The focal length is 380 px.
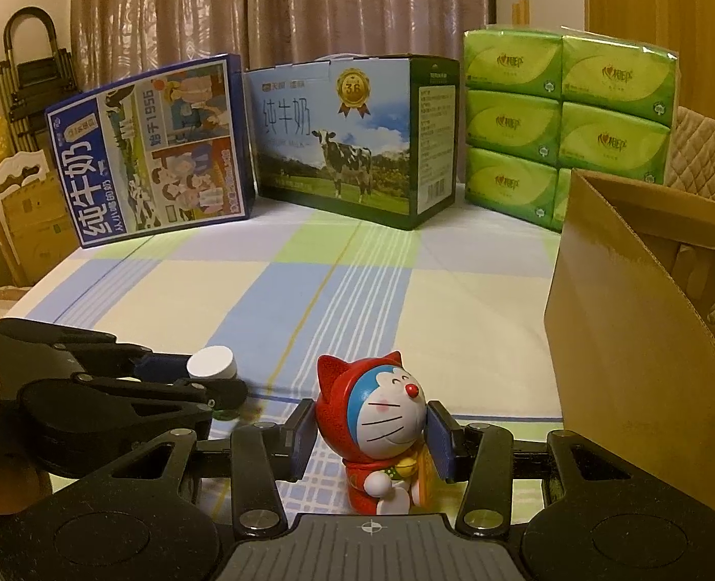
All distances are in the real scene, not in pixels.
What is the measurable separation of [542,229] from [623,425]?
366 mm

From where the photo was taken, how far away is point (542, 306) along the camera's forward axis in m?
0.30

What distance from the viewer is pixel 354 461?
0.408 feet

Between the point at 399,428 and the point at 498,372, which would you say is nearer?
the point at 399,428

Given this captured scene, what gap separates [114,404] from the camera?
0.12 meters

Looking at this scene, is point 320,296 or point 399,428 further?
point 320,296

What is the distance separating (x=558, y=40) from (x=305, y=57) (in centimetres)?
112.8

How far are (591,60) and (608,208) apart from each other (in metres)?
0.28

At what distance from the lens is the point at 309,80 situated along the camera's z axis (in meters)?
0.41

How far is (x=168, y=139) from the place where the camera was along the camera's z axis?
1.376 feet

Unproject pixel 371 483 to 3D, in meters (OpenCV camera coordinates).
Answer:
(0.004, 0.064, 0.116)

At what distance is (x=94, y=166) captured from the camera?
41.4 cm

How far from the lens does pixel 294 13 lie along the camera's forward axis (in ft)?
3.59

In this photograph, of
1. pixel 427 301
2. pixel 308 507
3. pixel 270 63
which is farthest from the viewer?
pixel 270 63

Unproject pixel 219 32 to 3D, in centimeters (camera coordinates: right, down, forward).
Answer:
(-54.5, -101.8, 118.0)

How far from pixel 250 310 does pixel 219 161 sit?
0.24 meters

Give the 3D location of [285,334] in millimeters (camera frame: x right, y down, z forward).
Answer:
(-57, 34, 295)

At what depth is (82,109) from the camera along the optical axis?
36.7cm

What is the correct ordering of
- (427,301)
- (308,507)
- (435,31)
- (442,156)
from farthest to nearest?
(435,31), (442,156), (427,301), (308,507)

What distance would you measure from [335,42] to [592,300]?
4.552 ft

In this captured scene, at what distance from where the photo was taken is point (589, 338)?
0.17 m

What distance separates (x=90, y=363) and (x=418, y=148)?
0.36 meters

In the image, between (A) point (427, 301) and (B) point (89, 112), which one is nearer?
(A) point (427, 301)
